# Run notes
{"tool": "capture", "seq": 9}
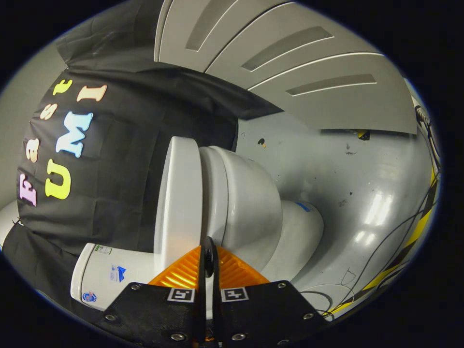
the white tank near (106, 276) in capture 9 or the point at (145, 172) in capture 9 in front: The white tank near (106, 276) in capture 9
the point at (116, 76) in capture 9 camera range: 70.4 centimeters
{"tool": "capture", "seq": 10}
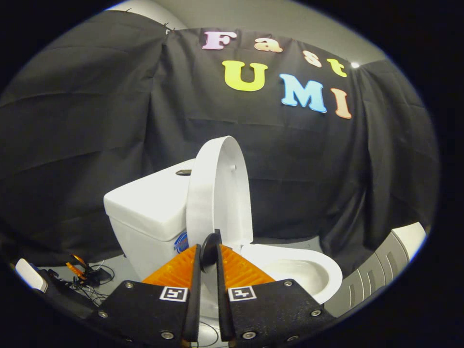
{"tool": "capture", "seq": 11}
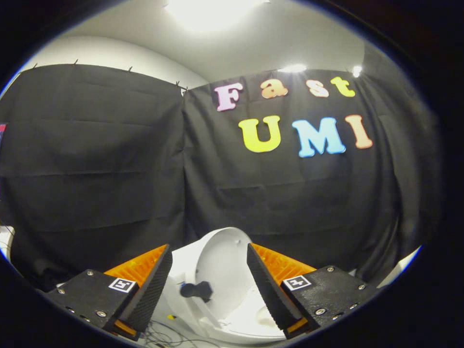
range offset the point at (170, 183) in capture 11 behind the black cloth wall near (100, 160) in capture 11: 42.6 centimeters
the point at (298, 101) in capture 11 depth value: 115.4 centimeters
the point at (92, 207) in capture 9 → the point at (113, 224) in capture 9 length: 20.6 centimeters
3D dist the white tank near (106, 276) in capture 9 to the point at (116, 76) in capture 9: 134.3 centimeters
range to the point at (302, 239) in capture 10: 103.8 centimeters
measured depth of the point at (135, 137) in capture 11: 98.7 centimeters
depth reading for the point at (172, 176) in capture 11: 119.5 centimeters
